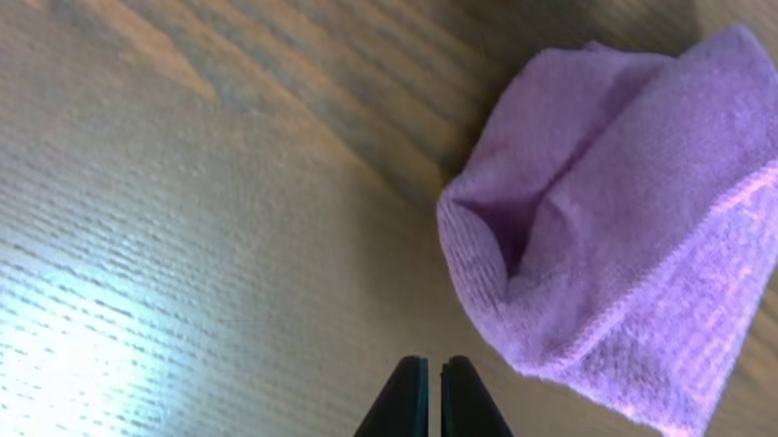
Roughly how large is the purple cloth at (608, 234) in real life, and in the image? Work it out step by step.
Real span ≈ 12.0 cm
Edge pixels: (543, 378), (693, 48)
Apparent span = √((693 − 543)² + (378 − 48)²) = 362 px
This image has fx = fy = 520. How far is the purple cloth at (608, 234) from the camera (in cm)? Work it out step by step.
Distance = focal length × real span / apparent span = 520 × 12.0 / 362 = 17.2 cm
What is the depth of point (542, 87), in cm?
18.7
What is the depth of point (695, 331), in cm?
20.9
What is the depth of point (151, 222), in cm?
17.9
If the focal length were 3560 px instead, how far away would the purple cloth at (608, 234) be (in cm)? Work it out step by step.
Distance = focal length × real span / apparent span = 3560 × 12.0 / 362 = 118.0 cm
